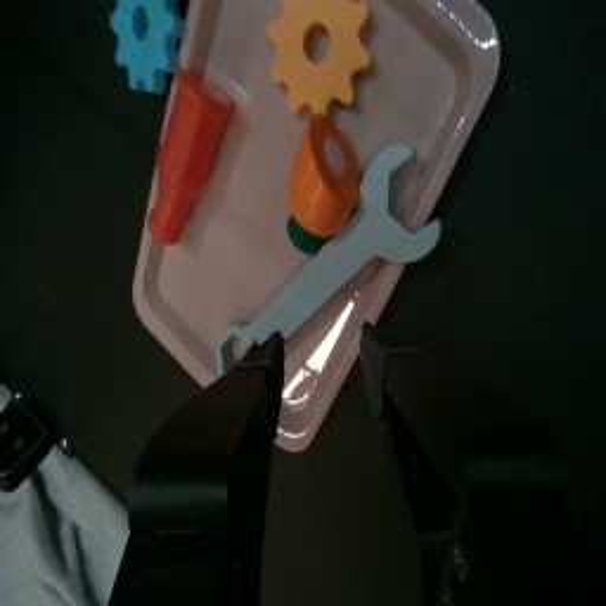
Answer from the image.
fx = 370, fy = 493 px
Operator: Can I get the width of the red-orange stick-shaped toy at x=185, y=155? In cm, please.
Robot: 3.1
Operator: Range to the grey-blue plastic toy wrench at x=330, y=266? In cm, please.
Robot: 20.7
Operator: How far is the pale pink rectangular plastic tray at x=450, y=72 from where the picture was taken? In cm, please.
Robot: 17.5
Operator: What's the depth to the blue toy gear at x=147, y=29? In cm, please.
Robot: 20.5
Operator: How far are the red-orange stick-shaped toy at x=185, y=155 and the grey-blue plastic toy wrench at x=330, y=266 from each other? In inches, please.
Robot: 3.6
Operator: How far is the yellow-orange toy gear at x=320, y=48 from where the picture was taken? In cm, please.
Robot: 18.8
